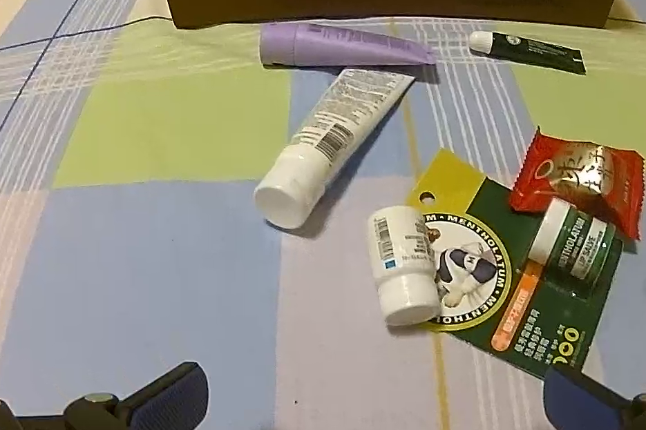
**Question:** I'm about to grab the small bottle @ (401,255). How wide is it (cm)?
**Answer:** 2.6

**Question:** how long is the small bottle @ (401,255) actually, not in the image
Answer in cm.
**Answer:** 5.1

**Question:** How far does the red snack packet @ (600,180) lie from the point of view of this shot (cm)?
**Answer:** 23.6

**Question:** Which lies at the greater depth: the small bottle @ (401,255) or the purple tube @ (285,43)?
**Answer:** purple tube

